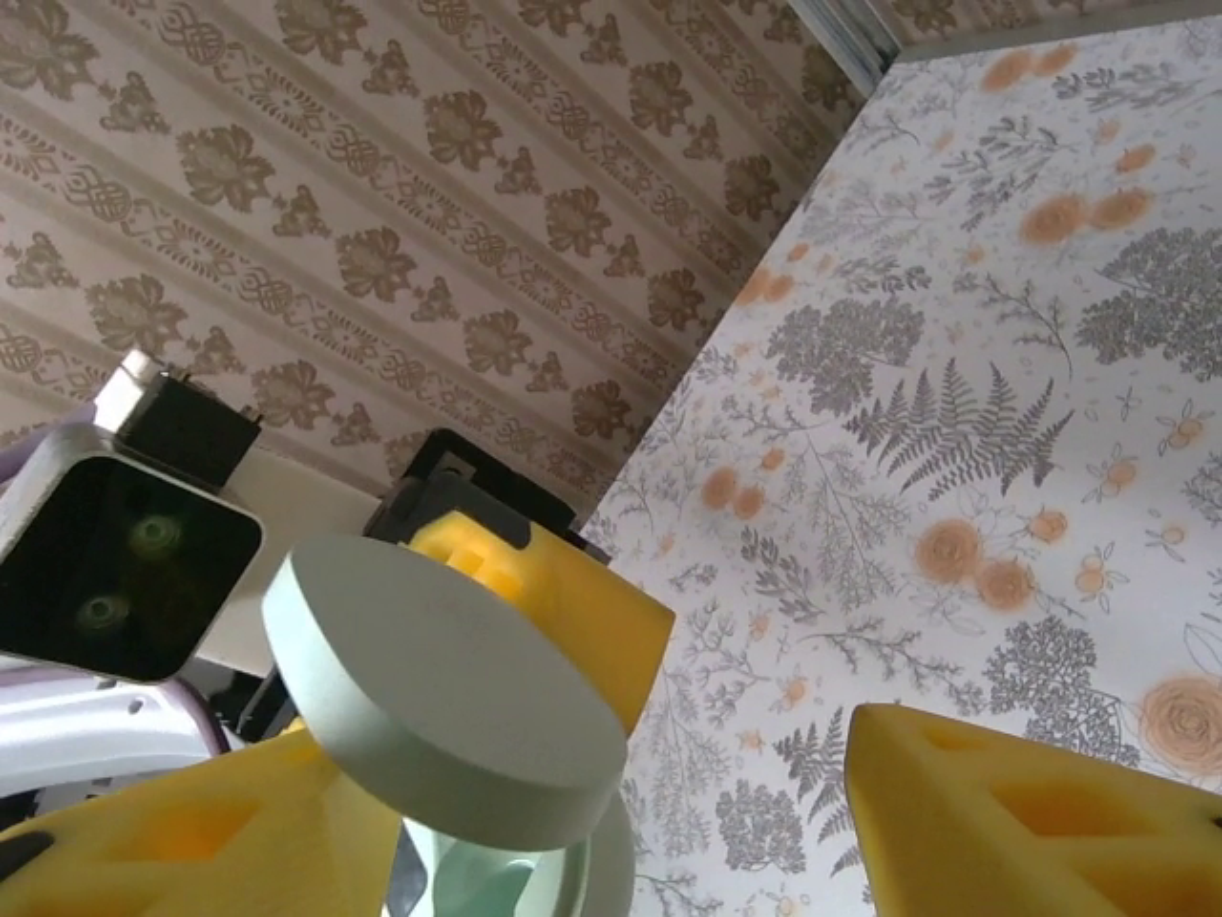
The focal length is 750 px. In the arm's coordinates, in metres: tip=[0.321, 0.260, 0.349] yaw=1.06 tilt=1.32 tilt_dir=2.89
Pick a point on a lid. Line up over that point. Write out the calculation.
Lid: pixel (447, 700)
Where the gripper would land: (626, 742)
Error right in the image: about -0.001 m
Error up in the image: about -0.003 m
Image right, in the arm's axes = (cos(yaw), sin(yaw)) = (cos(1.06), sin(1.06)) = (0.489, 0.872)
Image up, in the arm's axes = (-sin(yaw), cos(yaw)) = (-0.872, 0.489)
Move = error right * image right + error up * image up = -0.001 * (0.489, 0.872) + (-0.003) * (-0.872, 0.489) = (0.002, -0.002) m
New position = tip + move = (0.321, 0.260) + (0.002, -0.002) = (0.323, 0.258) m
Distance to move = sqrt(0.002^2 + (-0.002)^2) = 0.003 m
Already lined up (within 0.02 m)? 0.003 < 0.02, so yes
